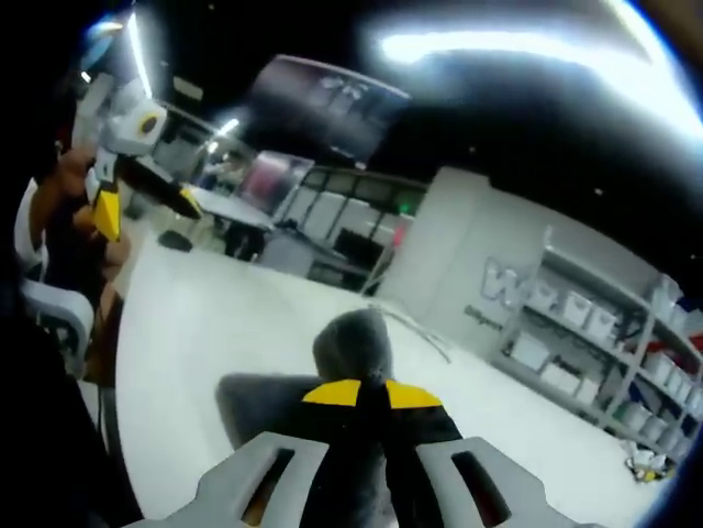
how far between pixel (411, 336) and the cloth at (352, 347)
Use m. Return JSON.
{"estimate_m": 0.74}
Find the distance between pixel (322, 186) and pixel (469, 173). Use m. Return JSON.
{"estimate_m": 3.46}
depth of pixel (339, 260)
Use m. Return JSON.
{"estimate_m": 2.62}
